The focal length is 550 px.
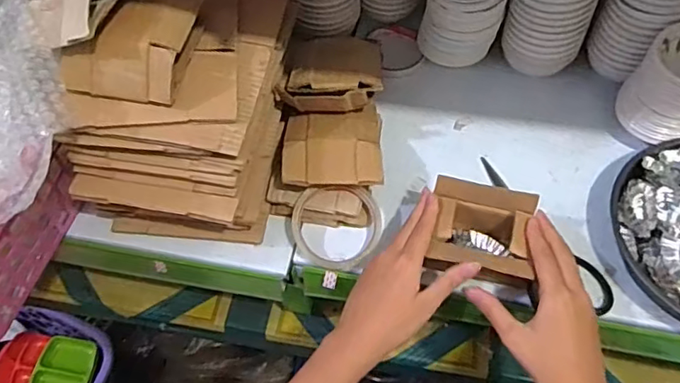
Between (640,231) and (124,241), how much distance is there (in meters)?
0.54

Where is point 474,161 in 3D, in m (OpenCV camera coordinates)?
(0.149, -0.034, 0.620)

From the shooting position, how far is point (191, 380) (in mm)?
925

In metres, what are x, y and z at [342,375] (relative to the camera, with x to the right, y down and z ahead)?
(0.002, 0.153, 0.456)

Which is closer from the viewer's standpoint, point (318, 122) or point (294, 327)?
point (318, 122)

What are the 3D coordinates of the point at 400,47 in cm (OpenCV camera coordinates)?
(7.6, -18.0, 69.7)

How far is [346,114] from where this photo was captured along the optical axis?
1.956 ft

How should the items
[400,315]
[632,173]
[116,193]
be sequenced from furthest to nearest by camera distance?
[632,173] > [116,193] > [400,315]

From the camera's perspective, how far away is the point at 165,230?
1.889 feet

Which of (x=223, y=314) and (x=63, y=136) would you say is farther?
(x=223, y=314)

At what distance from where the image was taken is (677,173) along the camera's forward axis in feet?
1.87

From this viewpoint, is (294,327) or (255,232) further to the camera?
(294,327)

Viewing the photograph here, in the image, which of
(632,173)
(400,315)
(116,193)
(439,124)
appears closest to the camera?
(400,315)

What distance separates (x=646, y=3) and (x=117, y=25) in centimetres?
51.3

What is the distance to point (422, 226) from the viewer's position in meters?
0.51

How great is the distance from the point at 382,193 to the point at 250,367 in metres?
0.48

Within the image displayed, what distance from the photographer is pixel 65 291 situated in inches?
27.74

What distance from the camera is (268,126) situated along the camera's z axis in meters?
0.57

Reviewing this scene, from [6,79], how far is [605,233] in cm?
56.3

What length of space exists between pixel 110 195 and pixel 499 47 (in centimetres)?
47.7

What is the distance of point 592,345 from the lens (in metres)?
0.45

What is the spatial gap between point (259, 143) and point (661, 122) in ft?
1.41

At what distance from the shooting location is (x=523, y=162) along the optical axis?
617 millimetres
